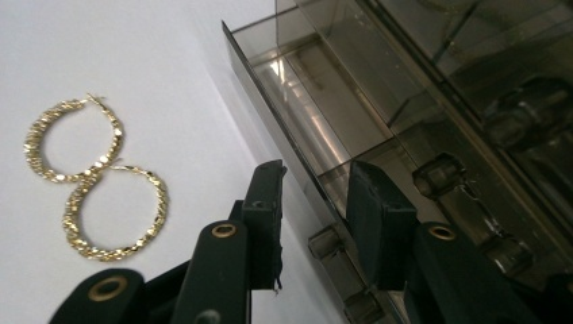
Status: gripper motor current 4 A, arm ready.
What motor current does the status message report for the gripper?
The gripper motor current is reported as 4 A.

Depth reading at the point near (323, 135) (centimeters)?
14.2 centimeters.

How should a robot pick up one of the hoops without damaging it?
Grip it lightly by its rim and lift slowly so that the thin hoop doesn't bend.

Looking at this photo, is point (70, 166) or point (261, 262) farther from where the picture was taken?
Point (70, 166).

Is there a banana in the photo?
No, there isn't.

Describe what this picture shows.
A black gripper reaches over a white surface with two gold-coloured textured hoop earrings on the left and a see-through, smoky plastic container with compartments on the right.

